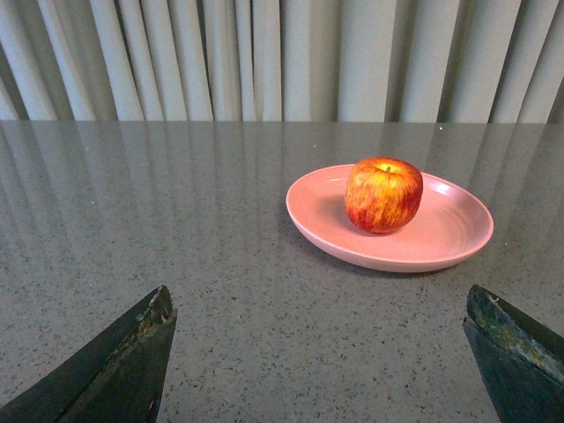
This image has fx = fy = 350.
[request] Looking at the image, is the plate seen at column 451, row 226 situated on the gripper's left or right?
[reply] The plate seen at column 451, row 226? right.
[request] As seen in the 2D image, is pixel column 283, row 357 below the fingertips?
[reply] Yes.
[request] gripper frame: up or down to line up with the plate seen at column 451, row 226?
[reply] Go down.
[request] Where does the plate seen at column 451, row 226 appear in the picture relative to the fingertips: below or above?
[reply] In the picture, the plate seen at column 451, row 226 is above the fingertips.
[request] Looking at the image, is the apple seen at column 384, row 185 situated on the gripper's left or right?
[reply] The apple seen at column 384, row 185? right.
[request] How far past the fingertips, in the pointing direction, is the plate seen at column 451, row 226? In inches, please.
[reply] The plate seen at column 451, row 226: 9 in.
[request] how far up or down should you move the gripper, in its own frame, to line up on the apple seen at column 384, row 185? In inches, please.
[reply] Go 2 in down.
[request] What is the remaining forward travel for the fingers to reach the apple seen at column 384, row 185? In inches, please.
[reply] Close to 8 in.
